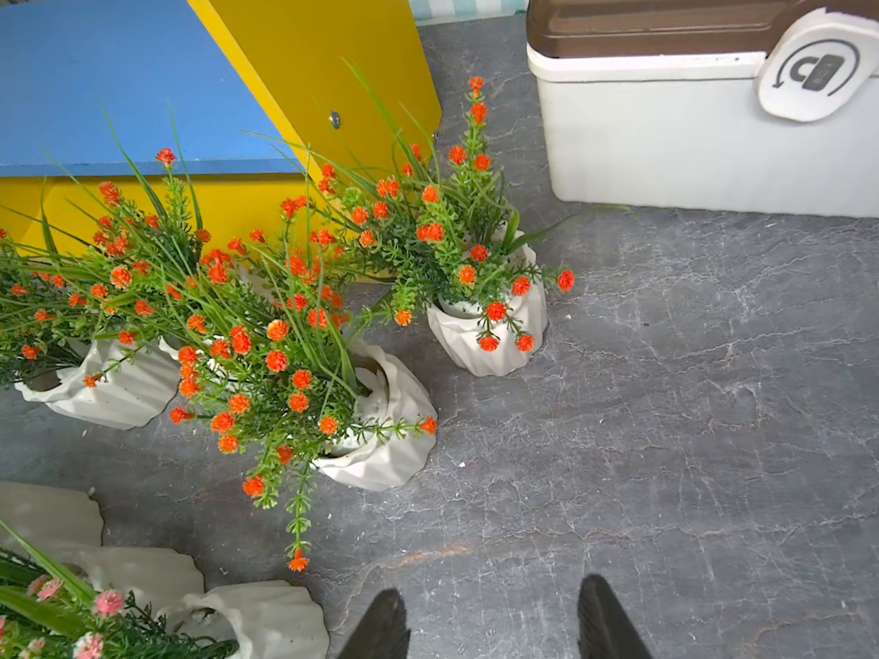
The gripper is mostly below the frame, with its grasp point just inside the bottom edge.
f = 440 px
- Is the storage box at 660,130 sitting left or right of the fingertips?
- right
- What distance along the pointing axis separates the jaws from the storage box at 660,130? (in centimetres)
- approximately 28.2 cm
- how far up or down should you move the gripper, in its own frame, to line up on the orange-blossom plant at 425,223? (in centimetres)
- up 5.0 cm
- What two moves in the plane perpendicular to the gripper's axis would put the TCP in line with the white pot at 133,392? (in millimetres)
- left 306 mm, then down 97 mm
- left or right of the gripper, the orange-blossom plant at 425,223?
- left
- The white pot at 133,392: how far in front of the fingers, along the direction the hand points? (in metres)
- approximately 0.269 m
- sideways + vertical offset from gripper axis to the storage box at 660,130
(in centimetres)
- right 12.1 cm, then up 9.2 cm
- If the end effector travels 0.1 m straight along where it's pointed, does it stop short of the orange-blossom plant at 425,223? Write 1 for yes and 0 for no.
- 1
